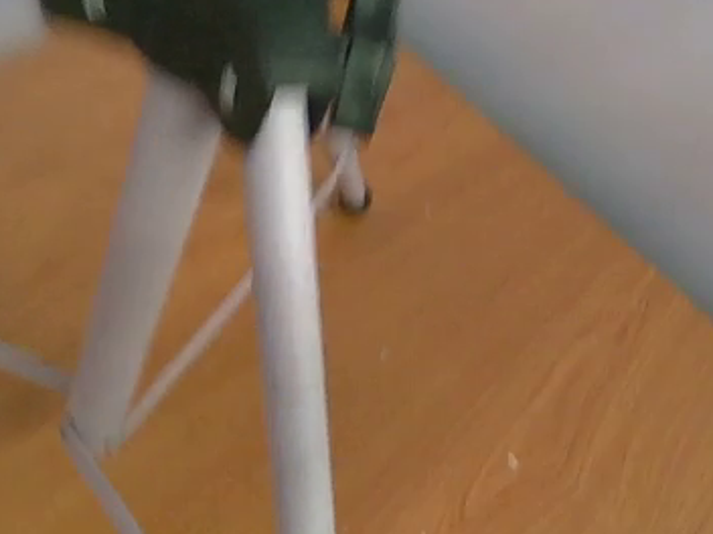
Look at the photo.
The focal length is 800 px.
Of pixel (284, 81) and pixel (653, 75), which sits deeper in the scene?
Pixel (653, 75).

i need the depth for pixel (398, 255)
48.1 cm.

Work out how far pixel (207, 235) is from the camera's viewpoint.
43.3 cm.

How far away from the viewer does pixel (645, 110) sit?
59.2 cm.

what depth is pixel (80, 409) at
26.2 cm.

